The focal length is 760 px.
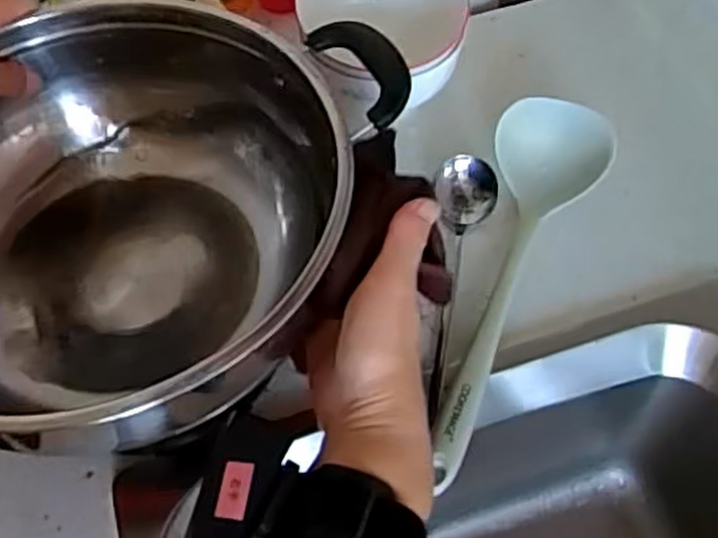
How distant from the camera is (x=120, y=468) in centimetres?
46.9

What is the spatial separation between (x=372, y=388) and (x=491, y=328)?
16.5cm

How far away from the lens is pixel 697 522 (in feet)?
1.81

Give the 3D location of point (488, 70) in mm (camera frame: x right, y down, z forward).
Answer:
(113, -173, 668)

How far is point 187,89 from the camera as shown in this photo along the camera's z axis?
49.6 cm

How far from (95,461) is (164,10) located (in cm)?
27.8

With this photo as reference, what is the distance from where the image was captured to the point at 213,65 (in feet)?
1.59

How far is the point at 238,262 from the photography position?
0.46 meters

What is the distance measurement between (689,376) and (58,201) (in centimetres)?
43.0

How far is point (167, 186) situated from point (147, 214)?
23 mm

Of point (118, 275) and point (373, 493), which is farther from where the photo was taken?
point (118, 275)

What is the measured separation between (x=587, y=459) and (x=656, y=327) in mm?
155

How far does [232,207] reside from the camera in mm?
482

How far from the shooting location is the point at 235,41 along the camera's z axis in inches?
17.95

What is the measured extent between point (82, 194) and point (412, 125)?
0.26 meters

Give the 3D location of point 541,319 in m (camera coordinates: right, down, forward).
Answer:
(0.123, 0.034, 0.516)

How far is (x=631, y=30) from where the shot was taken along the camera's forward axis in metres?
0.65

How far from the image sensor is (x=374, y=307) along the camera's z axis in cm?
35.1

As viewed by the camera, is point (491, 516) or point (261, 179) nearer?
point (261, 179)

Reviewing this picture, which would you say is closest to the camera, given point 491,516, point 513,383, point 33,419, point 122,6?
point 33,419

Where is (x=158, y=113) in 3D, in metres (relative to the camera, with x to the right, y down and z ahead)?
(-0.135, -0.104, 0.512)

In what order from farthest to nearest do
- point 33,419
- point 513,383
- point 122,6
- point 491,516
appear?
point 491,516 → point 513,383 → point 122,6 → point 33,419

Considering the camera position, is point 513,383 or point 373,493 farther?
point 513,383
